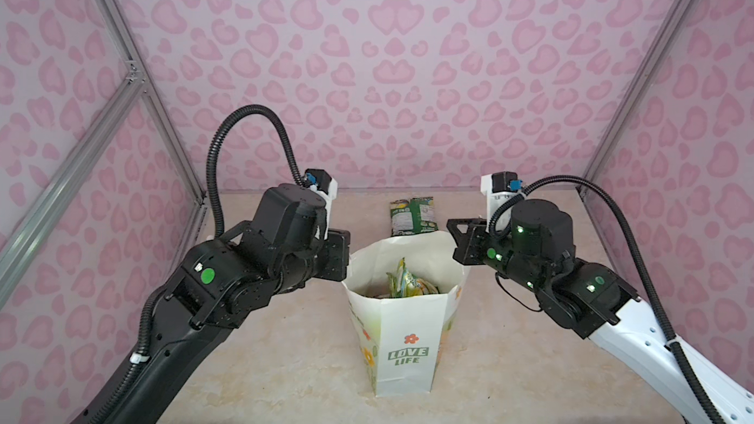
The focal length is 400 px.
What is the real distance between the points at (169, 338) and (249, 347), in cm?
57.2
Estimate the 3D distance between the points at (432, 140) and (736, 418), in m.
0.873
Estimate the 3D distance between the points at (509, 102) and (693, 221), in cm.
49.3
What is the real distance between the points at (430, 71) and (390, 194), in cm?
38.4
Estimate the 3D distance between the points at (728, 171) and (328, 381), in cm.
90.6
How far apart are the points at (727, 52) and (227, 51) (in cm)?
103.4
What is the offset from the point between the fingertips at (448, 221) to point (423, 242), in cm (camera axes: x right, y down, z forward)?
-3.4, 3.9, 5.9
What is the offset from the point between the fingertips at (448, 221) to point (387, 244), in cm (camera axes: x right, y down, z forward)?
-10.3, 4.2, 4.3
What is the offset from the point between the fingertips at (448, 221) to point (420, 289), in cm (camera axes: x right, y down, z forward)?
-3.9, 12.9, 7.1
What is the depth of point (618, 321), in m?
0.457
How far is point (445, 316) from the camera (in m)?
0.669
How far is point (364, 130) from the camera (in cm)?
110.6
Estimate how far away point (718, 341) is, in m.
0.818
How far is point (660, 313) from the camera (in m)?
0.461
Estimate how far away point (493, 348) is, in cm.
92.2
